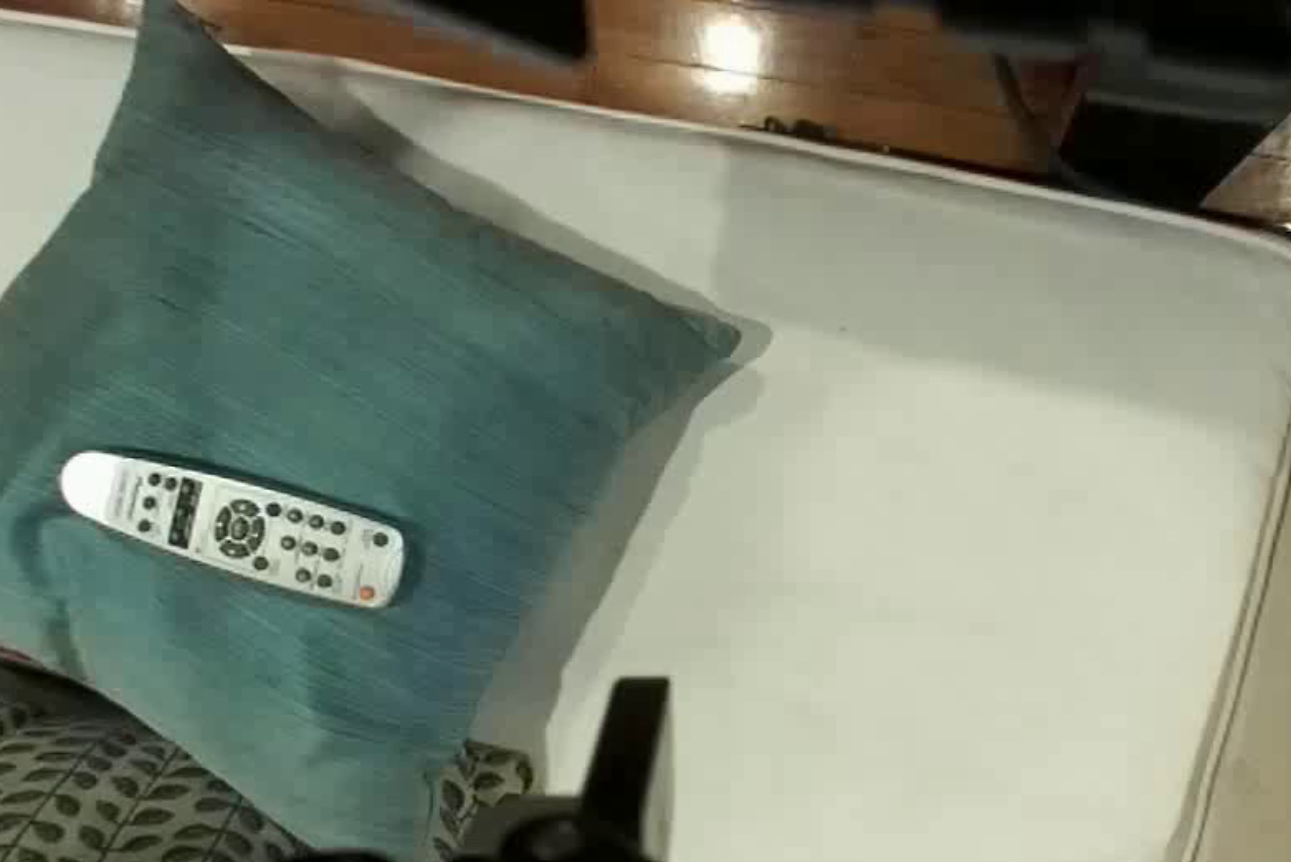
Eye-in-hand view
Operator: Which is closer: the green pillow, the white seat cushion? Answer in a sentence.
Robot: Between the green pillow and the white seat cushion, the one closer to the camera is the green pillow.
Operator: What is the true length of the grey remote, not its size in pixels? Answer in millimeters. Answer in a sentence.
Robot: The longest side of the grey remote is approximately 170 millimeters.
Operator: What's the grey remote's width? Answer in millimeters. Answer in a sentence.
Robot: In reality, the grey remote is 45 millimeters wide.
Operator: How far off is the grey remote from whoever took this picture? Answer in millimeters. Answer in a sentence.
Robot: Measured from the camera, the grey remote is 600 millimeters away.
